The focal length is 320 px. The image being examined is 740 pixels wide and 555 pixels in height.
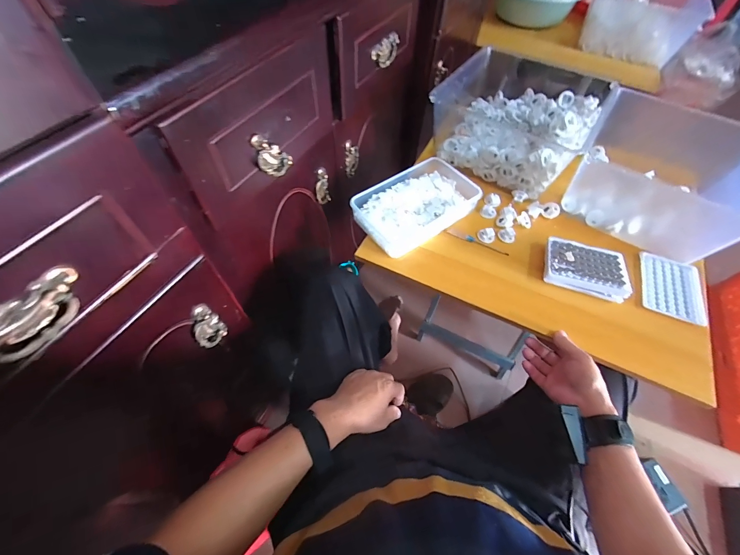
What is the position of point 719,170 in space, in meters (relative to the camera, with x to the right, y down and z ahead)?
(0.690, -0.210, 0.636)

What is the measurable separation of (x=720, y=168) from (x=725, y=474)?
0.569 m

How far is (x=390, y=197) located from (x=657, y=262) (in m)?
0.510

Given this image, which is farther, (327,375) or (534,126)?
(534,126)

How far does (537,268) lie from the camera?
58.4 centimetres

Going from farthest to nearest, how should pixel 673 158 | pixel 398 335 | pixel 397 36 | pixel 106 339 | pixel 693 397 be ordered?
1. pixel 398 335
2. pixel 673 158
3. pixel 397 36
4. pixel 693 397
5. pixel 106 339

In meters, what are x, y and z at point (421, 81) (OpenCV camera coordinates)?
(0.122, -0.466, 0.768)

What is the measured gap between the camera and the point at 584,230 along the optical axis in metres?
0.644

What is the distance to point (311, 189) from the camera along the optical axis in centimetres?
61.8

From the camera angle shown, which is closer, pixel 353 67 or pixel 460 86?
pixel 353 67

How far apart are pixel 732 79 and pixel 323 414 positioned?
1.489 meters

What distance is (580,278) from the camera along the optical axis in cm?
55.1

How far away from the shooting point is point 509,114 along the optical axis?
0.719 meters

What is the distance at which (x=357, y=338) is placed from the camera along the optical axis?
55.7 centimetres

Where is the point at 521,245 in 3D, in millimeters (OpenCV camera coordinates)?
(292, -61, 621)

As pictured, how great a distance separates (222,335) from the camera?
18.59 inches

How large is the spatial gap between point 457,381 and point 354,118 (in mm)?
733

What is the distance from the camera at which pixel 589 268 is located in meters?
0.555

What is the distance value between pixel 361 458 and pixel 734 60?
57.47 inches

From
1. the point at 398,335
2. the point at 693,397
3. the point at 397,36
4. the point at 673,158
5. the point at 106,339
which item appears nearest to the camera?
the point at 106,339

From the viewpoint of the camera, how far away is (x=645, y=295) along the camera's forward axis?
1.816ft

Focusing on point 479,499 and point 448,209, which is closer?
point 479,499

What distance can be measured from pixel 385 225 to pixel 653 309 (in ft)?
1.576
